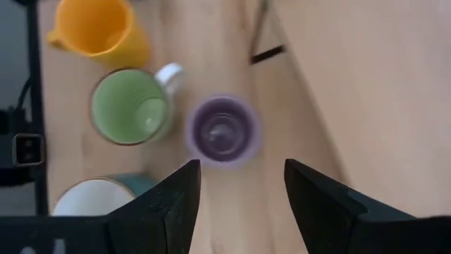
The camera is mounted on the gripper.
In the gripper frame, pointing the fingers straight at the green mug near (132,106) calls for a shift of 0.138 metres to the left and 0.027 metres down.
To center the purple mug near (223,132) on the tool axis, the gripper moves 0.011 metres to the left and 0.049 metres down.
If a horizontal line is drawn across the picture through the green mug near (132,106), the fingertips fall below it.
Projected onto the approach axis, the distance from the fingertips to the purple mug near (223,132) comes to 0.170 metres.
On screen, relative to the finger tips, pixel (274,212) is lower.
